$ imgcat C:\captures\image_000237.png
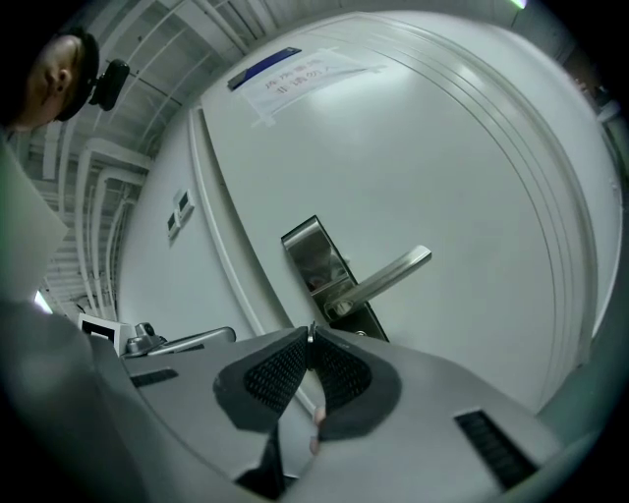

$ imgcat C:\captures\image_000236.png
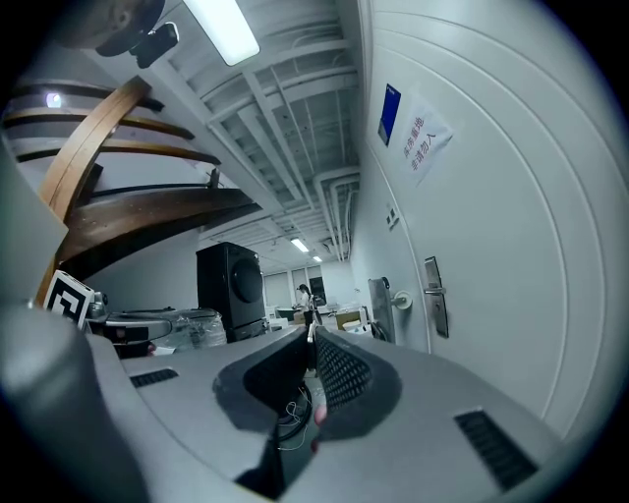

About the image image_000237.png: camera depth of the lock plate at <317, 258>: 23 cm
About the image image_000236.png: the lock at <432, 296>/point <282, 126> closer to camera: the lock at <432, 296>
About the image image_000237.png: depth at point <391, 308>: 21 cm
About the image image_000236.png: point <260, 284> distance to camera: 170 cm
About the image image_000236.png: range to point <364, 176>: 134 cm
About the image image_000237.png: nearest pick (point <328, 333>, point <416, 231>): point <328, 333>
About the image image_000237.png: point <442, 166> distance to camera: 18 cm
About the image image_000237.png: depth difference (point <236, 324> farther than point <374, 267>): 12 cm
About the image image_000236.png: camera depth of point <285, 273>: 484 cm
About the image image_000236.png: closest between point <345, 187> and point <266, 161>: point <266, 161>
